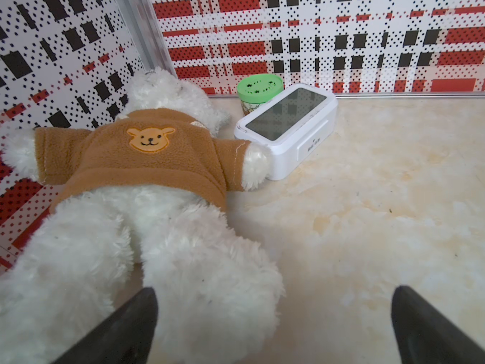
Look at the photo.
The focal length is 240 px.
How should the TCP move, along its own three axes, to reach the green-lidded jar?
left by 0.020 m / up by 0.017 m / forward by 0.320 m
Could you estimate how far the teddy bear is from the camera?
~0.198 m
to reach the teddy bear do the jaws go right? True or false?
false
